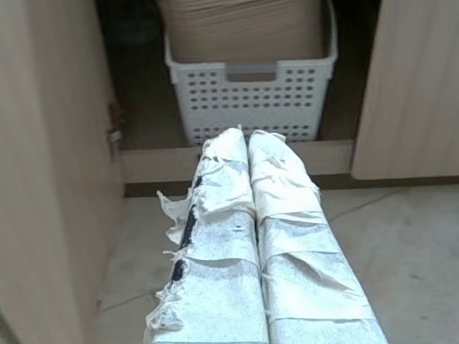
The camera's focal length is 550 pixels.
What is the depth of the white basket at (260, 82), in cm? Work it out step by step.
Actual size ≈ 24.9 cm
Opposite edges: (178, 105), (334, 62)
Apparent size = √((334 - 178)² + (105 - 62)²) = 162 px
Distance = focal length × actual size / apparent size = 550 × 24.9 / 162 = 84.5 cm
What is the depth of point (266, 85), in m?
0.83
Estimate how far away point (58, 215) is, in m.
0.64
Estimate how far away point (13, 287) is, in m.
0.51
